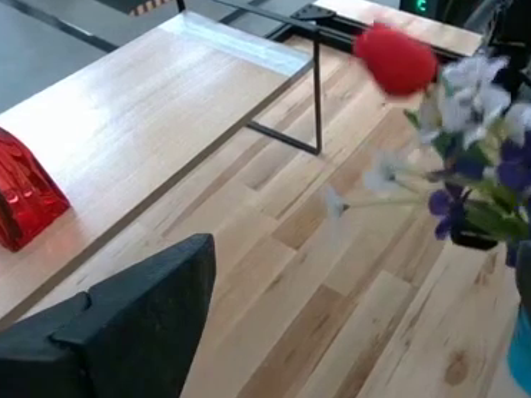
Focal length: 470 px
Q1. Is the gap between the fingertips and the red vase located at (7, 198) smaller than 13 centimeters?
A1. no

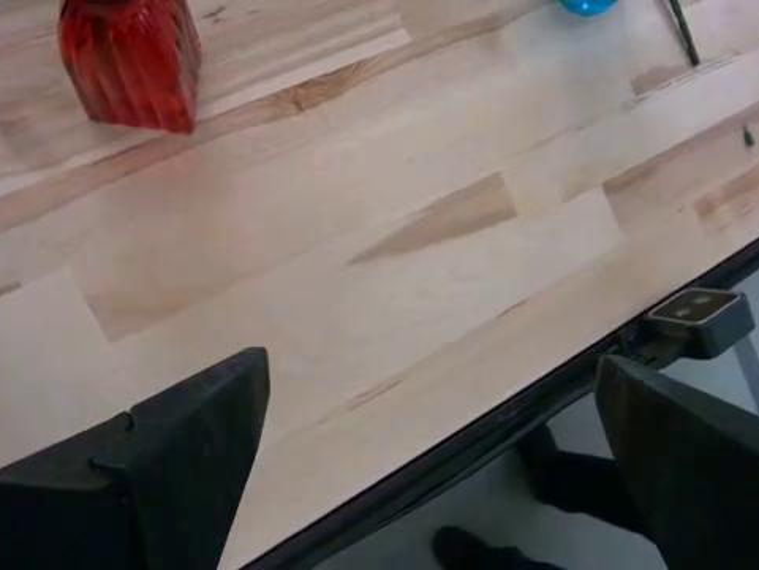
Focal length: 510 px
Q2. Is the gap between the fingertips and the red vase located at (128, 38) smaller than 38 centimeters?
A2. yes

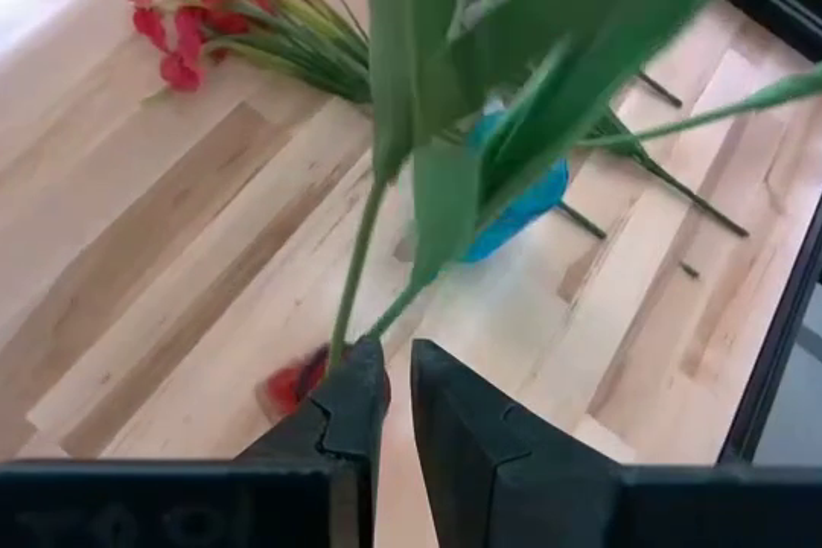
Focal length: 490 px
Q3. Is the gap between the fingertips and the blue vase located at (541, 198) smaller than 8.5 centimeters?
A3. no

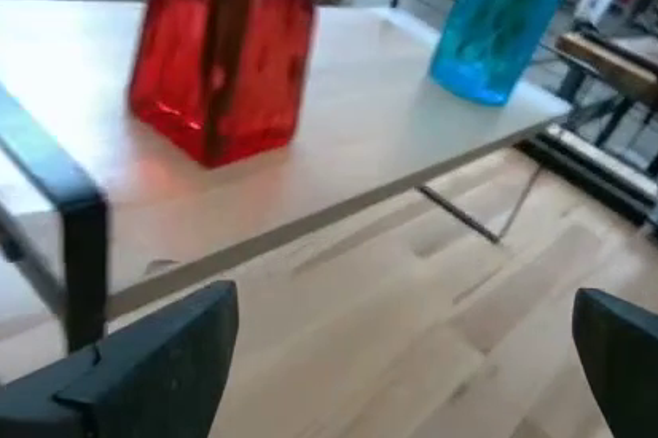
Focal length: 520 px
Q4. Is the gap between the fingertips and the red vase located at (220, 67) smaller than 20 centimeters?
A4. yes

